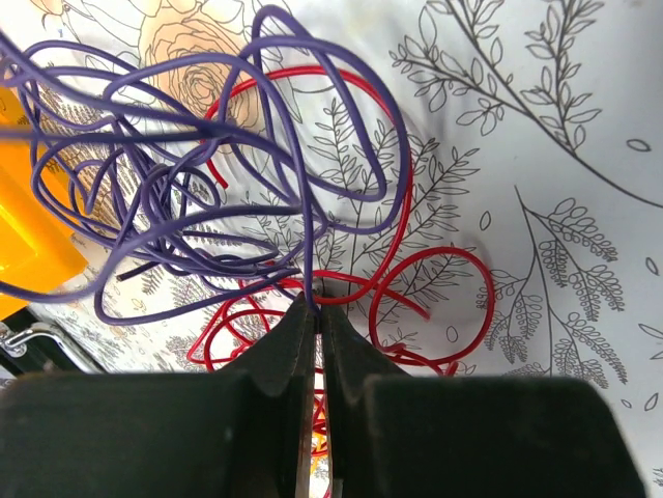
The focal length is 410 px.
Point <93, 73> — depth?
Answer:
approx. 122 millimetres
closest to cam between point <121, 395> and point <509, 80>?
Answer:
point <121, 395>
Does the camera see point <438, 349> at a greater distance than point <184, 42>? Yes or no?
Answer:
yes
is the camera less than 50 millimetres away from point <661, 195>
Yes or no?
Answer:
no
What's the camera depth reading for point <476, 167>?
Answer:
approx. 93 millimetres
